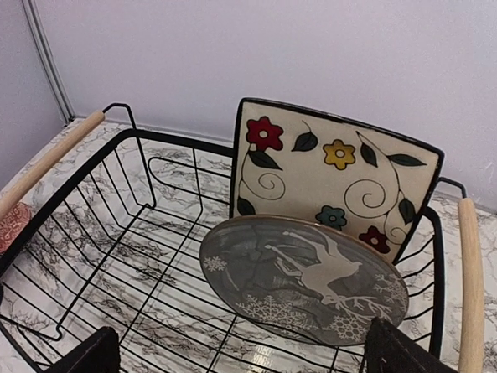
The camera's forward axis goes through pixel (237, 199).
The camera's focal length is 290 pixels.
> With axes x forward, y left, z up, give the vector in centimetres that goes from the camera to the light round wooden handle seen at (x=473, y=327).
(14.0, -16.3, -8.9)
